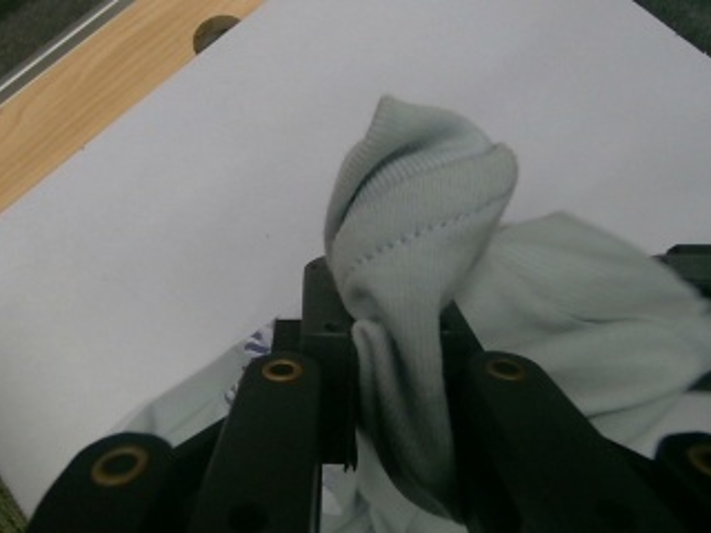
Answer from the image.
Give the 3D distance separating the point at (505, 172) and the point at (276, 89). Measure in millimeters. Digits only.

321

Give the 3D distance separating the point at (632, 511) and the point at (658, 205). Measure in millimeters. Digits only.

365

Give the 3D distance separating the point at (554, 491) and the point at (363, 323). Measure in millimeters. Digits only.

41

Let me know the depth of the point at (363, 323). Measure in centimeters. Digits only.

8.6

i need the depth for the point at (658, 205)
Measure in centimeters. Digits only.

35.8

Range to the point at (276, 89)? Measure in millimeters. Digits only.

371

